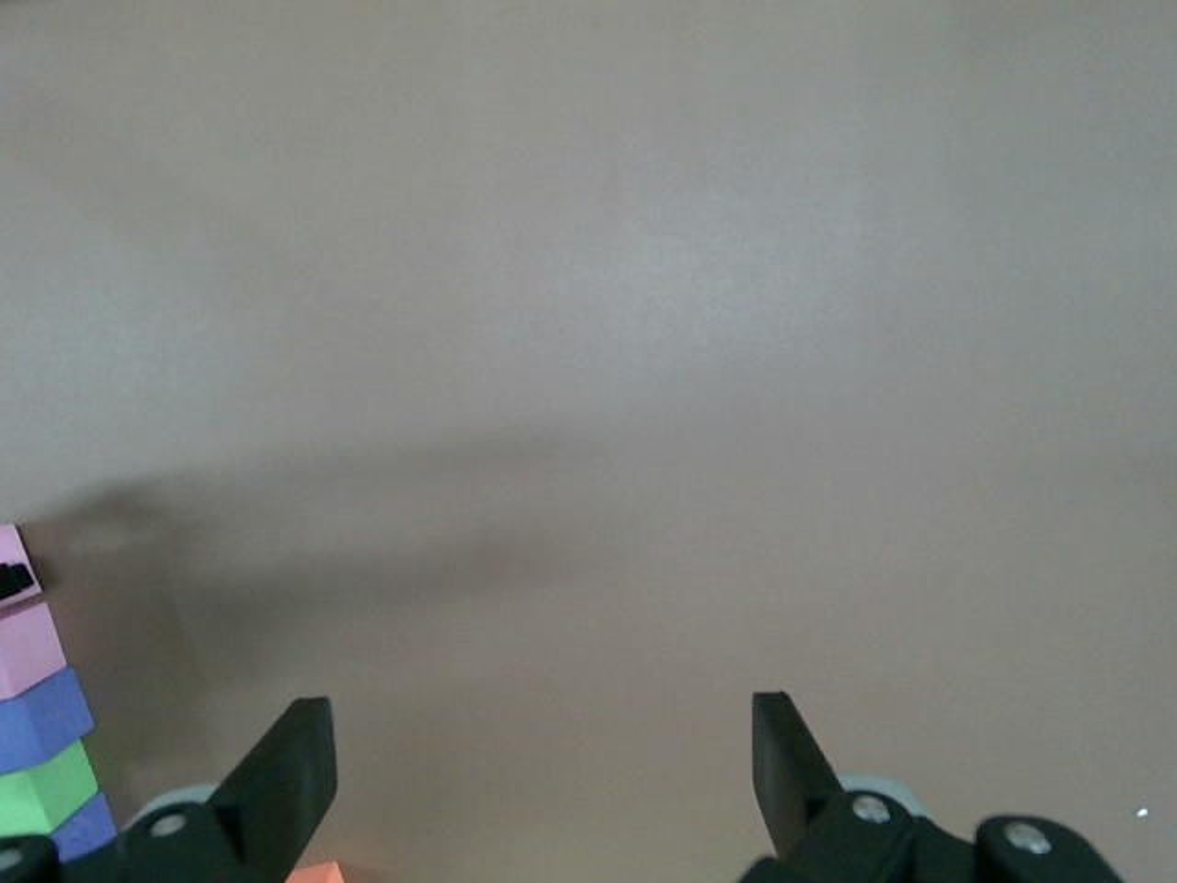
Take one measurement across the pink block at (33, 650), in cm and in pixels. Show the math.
Physical span ≈ 6.3 cm
Edge pixels: (33, 606), (33, 683)
Span in the image = 683 - 606 = 77 px
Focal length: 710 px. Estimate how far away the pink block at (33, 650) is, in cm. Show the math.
Distance = focal length · physical span / span in the image = 710 · 6.3 / 77 = 58.1 cm
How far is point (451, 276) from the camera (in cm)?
58.9
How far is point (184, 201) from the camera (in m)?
0.579
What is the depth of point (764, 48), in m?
0.564
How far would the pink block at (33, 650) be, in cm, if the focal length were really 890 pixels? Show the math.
Distance = focal length · physical span / span in the image = 890 · 6.3 / 77 = 72.8 cm
